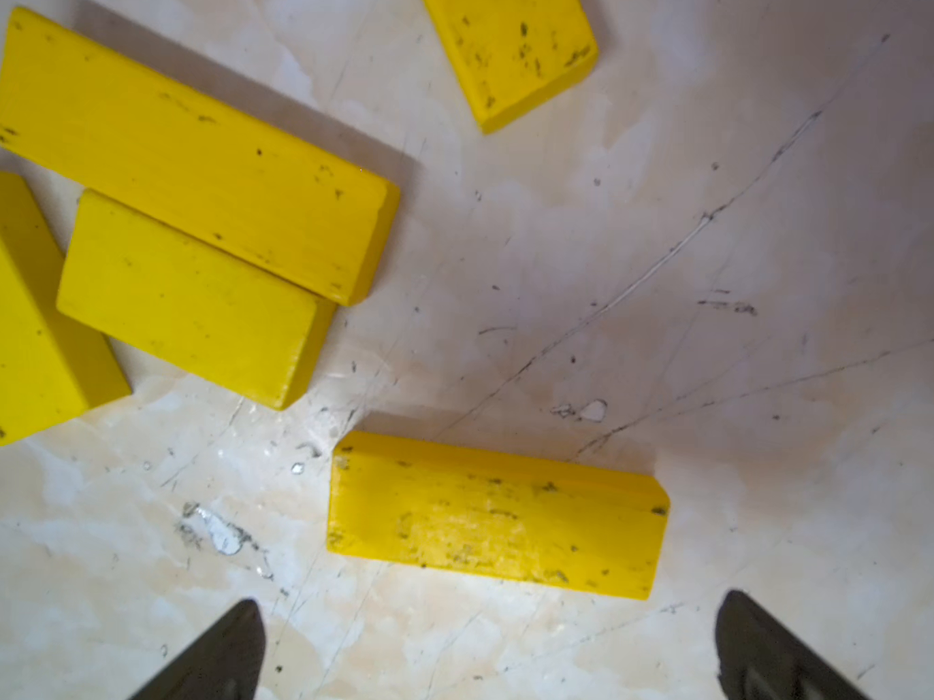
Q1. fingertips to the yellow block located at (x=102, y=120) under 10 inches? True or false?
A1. True

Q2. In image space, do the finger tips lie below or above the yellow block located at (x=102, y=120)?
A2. Below

